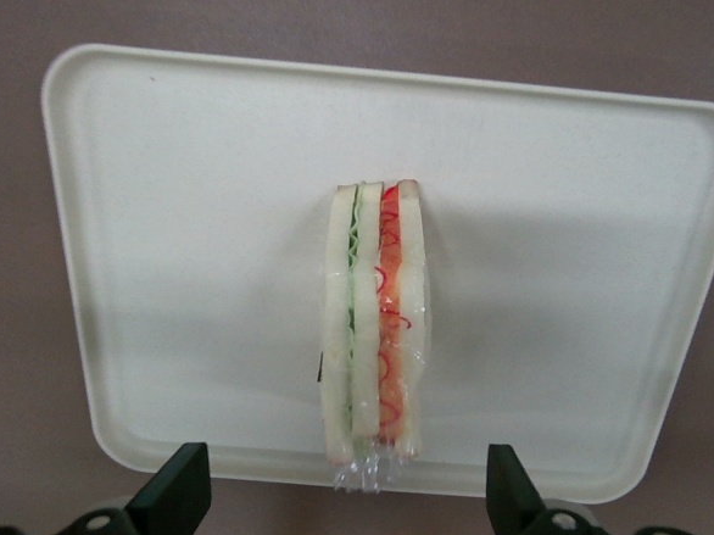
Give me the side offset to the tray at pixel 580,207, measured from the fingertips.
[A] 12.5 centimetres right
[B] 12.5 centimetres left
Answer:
[A] 12.5 centimetres right
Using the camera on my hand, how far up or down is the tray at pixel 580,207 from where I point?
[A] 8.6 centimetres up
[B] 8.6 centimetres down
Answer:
[A] 8.6 centimetres up
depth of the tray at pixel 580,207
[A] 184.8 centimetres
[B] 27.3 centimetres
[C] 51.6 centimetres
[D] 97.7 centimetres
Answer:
[B] 27.3 centimetres
